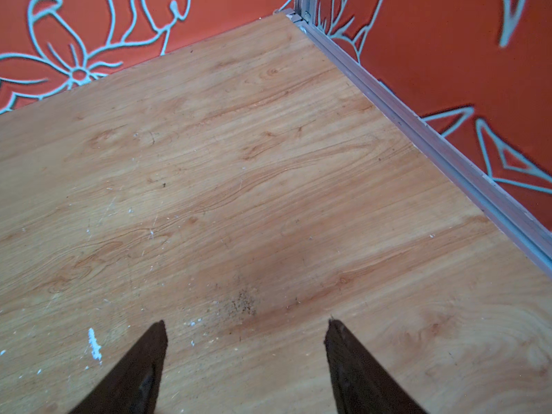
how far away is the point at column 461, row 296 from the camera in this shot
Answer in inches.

8.3 in.

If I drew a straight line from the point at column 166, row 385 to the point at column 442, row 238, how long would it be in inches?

10.5 in.

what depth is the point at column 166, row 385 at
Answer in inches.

7.1 in.

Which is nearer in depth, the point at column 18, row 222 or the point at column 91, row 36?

The point at column 18, row 222.

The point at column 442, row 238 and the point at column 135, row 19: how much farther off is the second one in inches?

5.4 in.

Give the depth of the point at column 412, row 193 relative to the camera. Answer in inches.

10.0 in.

